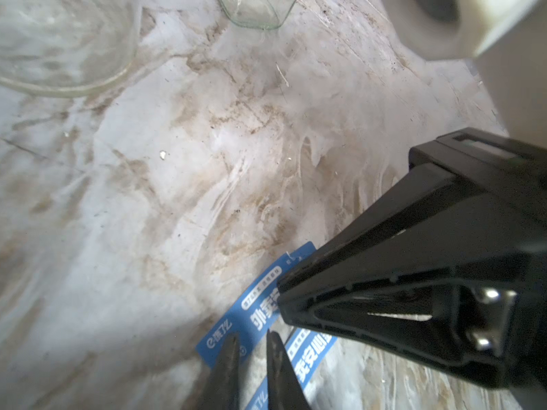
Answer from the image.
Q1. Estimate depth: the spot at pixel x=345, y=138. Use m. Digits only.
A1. 0.188

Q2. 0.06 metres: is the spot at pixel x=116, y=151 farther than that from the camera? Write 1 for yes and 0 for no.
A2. 1

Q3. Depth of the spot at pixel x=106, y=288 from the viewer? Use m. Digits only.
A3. 0.077

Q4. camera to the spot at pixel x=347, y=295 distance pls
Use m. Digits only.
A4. 0.084

